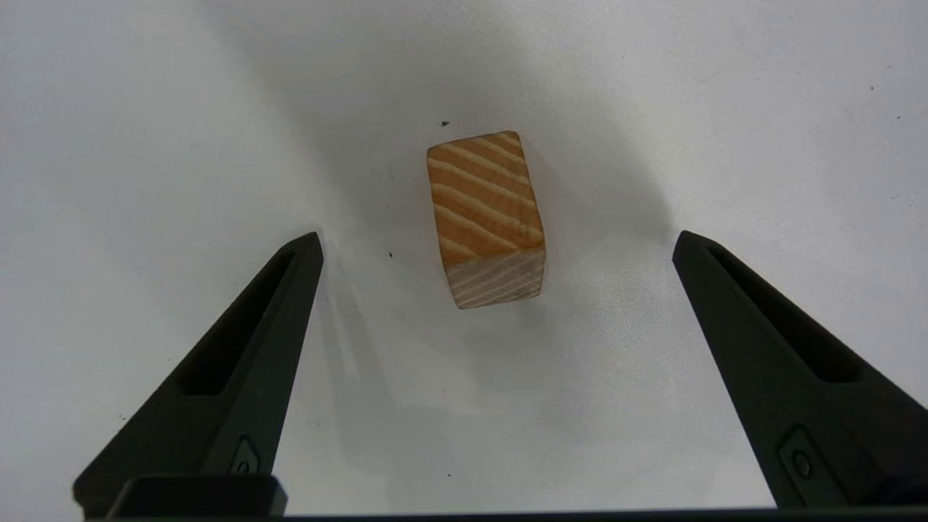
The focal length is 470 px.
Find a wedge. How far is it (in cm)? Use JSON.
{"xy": [488, 218], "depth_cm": 11.3}
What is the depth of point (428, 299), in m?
0.139
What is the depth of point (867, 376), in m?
0.074
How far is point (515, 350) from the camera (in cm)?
14.7
